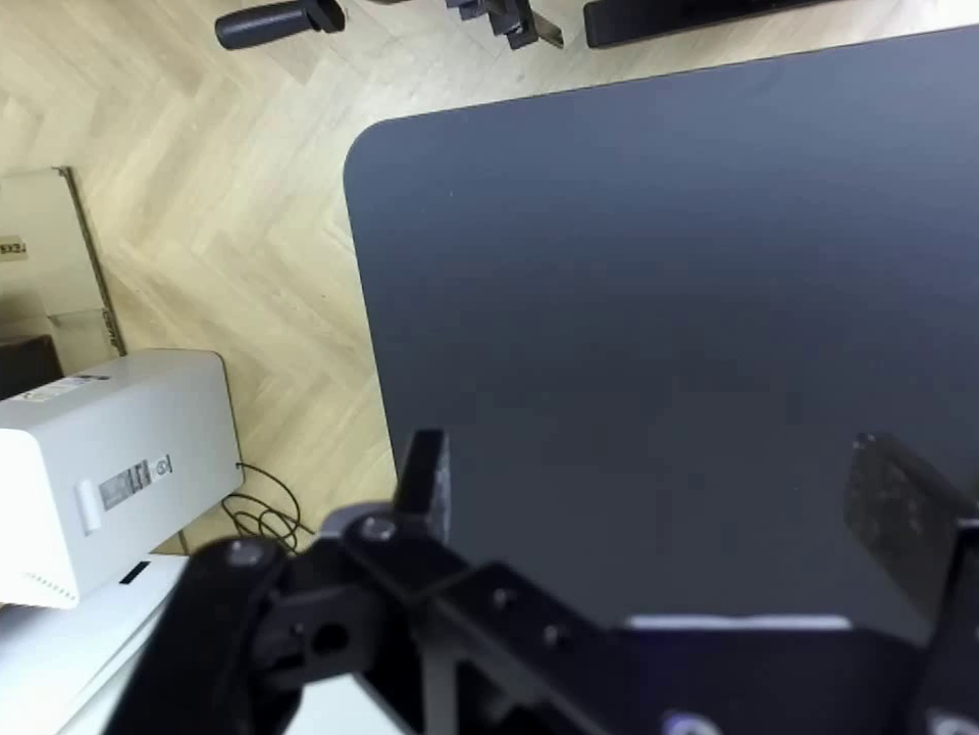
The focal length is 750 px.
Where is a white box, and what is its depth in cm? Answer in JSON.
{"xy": [91, 469], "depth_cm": 131.7}
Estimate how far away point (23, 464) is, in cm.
123.0
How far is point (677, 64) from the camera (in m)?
1.23
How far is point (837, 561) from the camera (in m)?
0.67
